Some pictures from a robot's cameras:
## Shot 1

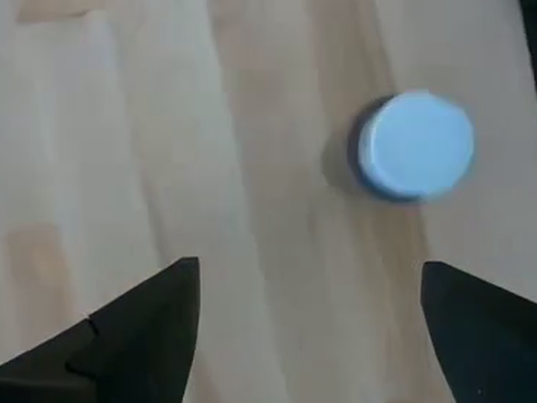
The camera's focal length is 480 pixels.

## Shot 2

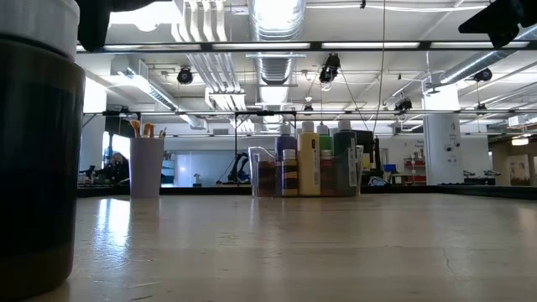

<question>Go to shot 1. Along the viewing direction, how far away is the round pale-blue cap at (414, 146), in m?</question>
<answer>The camera is 0.123 metres from the round pale-blue cap at (414, 146).</answer>
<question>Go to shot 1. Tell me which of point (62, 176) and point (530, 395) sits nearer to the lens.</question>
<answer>Point (530, 395) is closest.</answer>
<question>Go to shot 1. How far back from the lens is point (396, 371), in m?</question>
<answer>About 0.224 metres.</answer>
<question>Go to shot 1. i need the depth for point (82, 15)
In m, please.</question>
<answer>Its depth is about 0.218 metres.</answer>
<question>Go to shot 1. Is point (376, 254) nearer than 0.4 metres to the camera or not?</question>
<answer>yes</answer>
